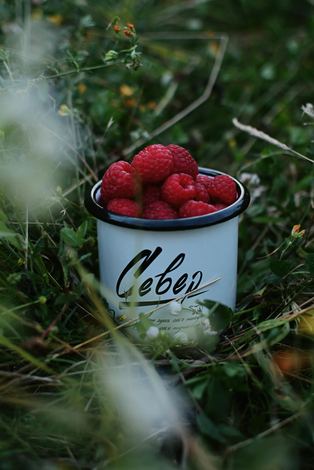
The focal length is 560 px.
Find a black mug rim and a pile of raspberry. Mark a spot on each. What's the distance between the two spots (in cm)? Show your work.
Black mug rim: at (170, 223), depth: about 29.1 cm
Pile of raspberry: at (164, 186), depth: about 31.4 cm
Gap in the image plane: about 2.2 cm
Depth gap = 31.4 - 29.1 = 2.3 cm
Straight-line distance = sqrt(gap in the image plane^2 + depth gap^2) = sqrt(2.2^2 + 2.3^2) = 3.2 cm
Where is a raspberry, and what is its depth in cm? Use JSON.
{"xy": [152, 164], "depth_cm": 31.3}
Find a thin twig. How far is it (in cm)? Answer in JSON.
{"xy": [145, 314], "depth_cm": 31.1}
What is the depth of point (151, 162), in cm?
31.2
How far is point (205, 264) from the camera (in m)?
0.308
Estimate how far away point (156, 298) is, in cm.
30.9
